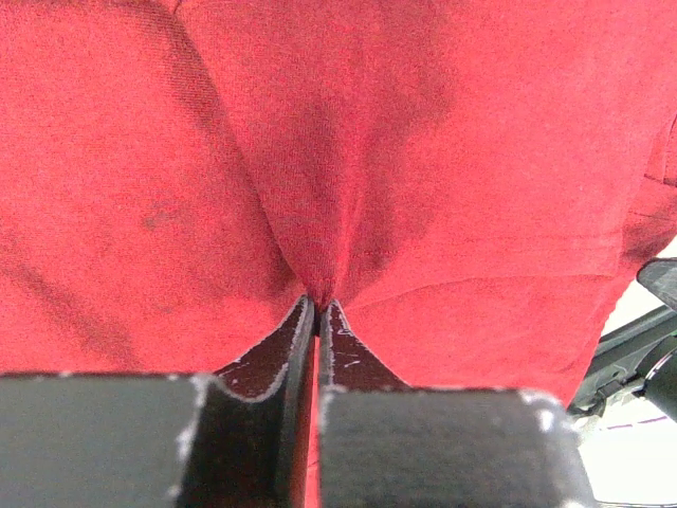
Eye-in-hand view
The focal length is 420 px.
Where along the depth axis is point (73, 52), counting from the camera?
Roughly 10.6 cm

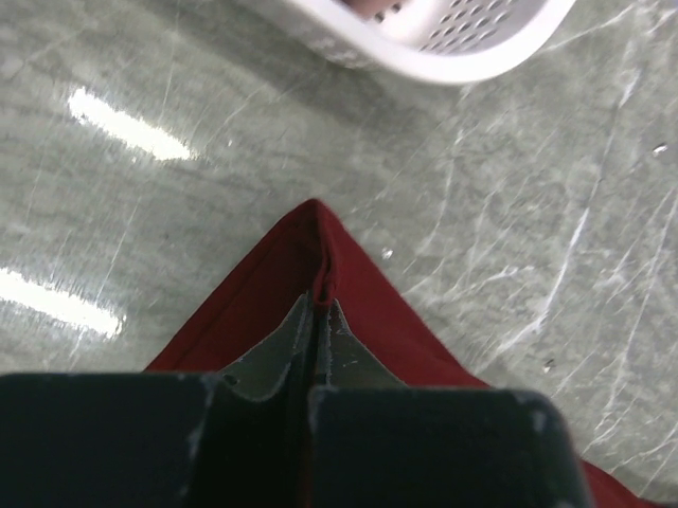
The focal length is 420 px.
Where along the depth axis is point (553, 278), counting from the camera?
Roughly 31.5 cm

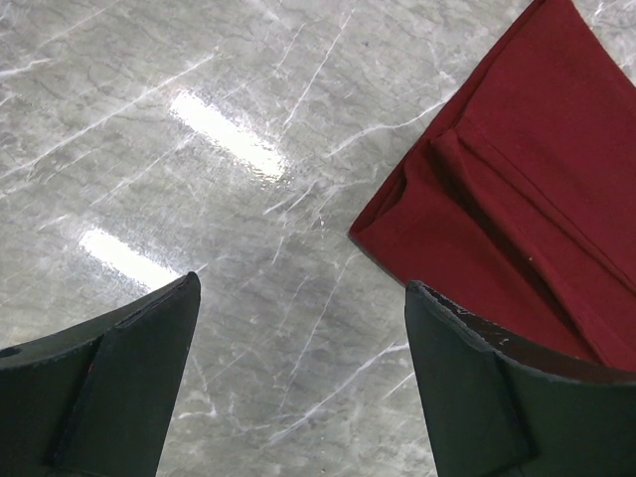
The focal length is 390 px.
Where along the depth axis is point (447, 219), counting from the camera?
Roughly 27.7 cm

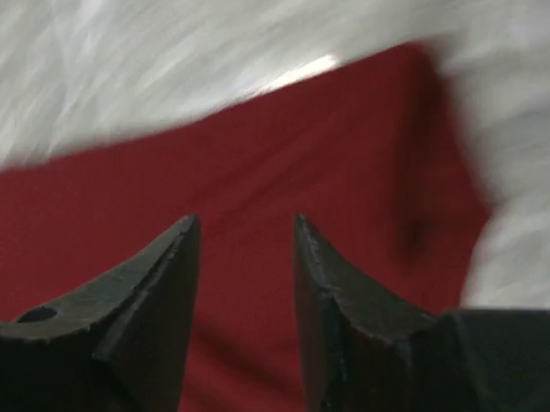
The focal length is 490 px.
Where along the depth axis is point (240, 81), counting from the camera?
Roughly 23.8 cm

